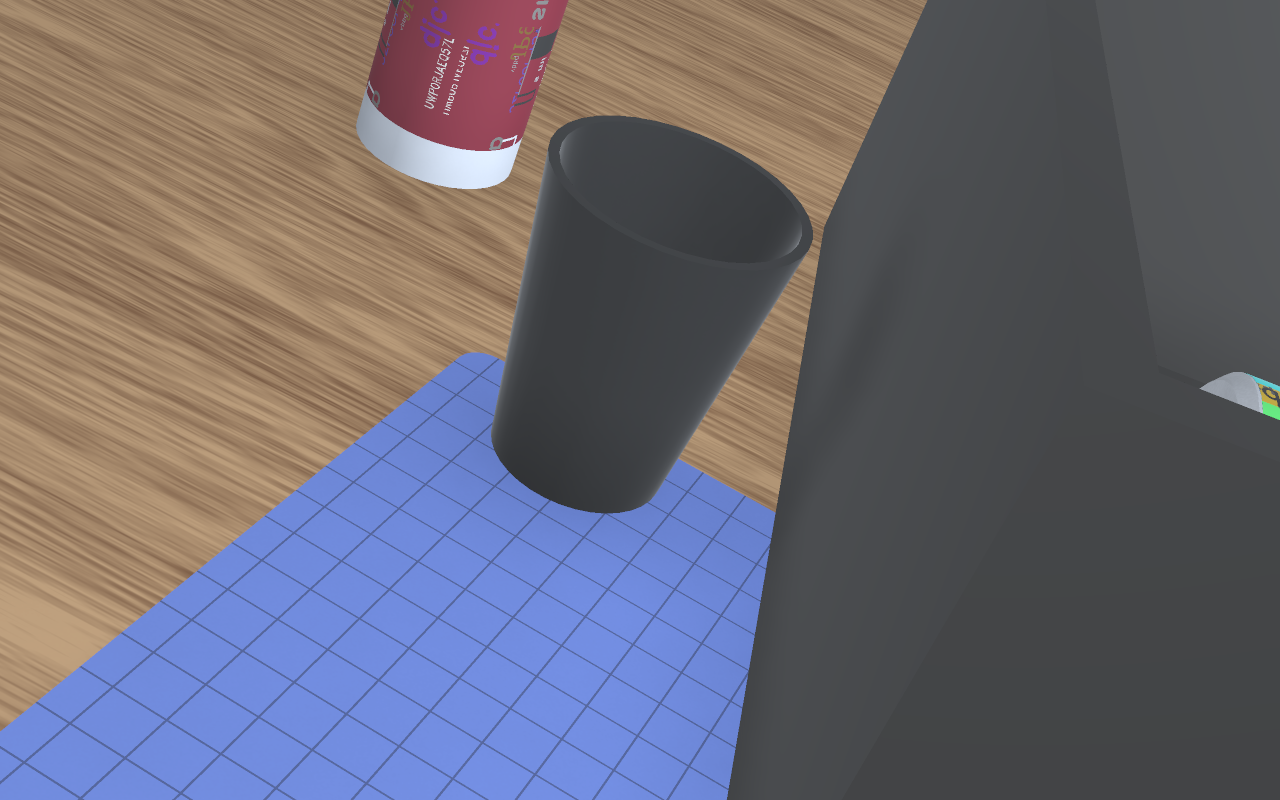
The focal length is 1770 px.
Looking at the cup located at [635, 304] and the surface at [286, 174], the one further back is the surface at [286, 174].
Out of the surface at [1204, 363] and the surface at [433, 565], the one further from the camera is the surface at [1204, 363].
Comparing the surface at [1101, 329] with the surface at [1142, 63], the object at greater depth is the surface at [1142, 63].
